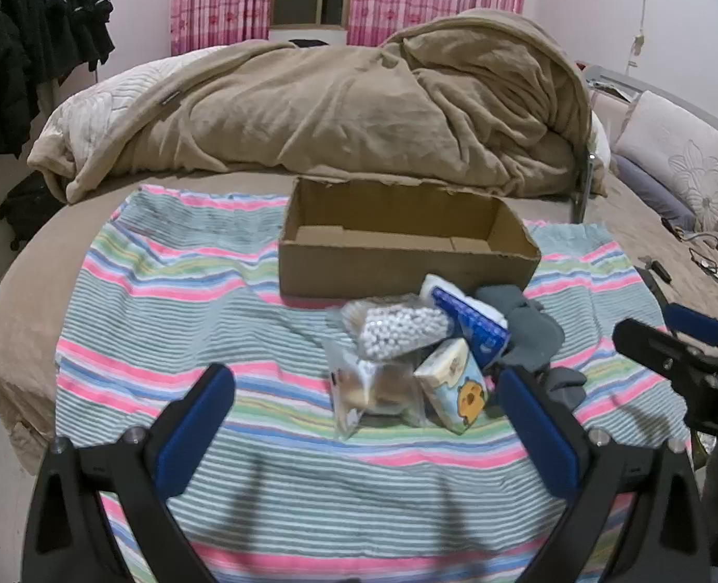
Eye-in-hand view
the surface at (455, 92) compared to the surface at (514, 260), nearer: The surface at (514, 260)
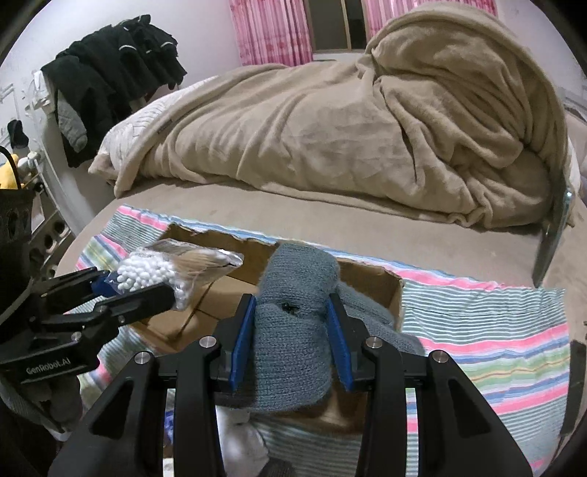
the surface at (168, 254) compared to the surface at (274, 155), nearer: The surface at (168, 254)
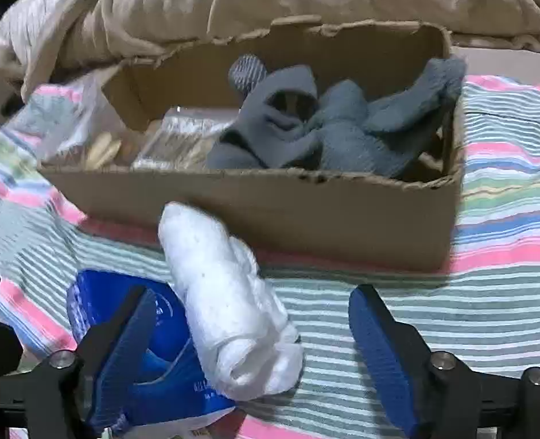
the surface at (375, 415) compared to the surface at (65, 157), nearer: The surface at (375, 415)
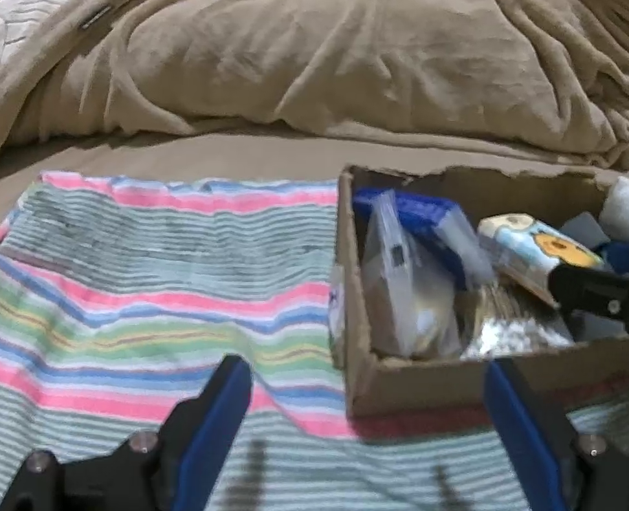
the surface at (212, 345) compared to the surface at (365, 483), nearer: The surface at (365, 483)
